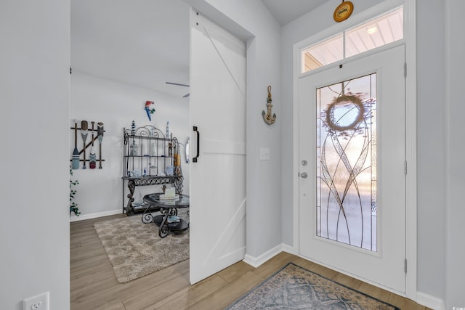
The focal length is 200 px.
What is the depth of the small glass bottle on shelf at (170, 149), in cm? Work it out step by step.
Endpoints: (170, 142), (170, 156)
Real size ≈ 34.7 cm
Size in pixels = 156 - 142 = 14 px
Distance = focal length × real size / size in pixels = 200 × 34.7 / 14 = 495.7 cm
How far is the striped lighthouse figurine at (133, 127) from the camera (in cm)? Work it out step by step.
Endpoints: (133, 120), (133, 135)
Real size ≈ 32.2 cm
Size in pixels = 135 - 120 = 15 px
Distance = focal length × real size / size in pixels = 200 × 32.2 / 15 = 429.3 cm
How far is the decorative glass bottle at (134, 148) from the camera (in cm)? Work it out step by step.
Endpoints: (133, 139), (133, 155)
Real size ≈ 34.1 cm
Size in pixels = 155 - 139 = 16 px
Distance = focal length × real size / size in pixels = 200 × 34.1 / 16 = 426.2 cm
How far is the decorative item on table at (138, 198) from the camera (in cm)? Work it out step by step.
Endpoints: (138, 190), (138, 206)
Real size ≈ 34.5 cm
Size in pixels = 206 - 190 = 16 px
Distance = focal length × real size / size in pixels = 200 × 34.5 / 16 = 431.2 cm
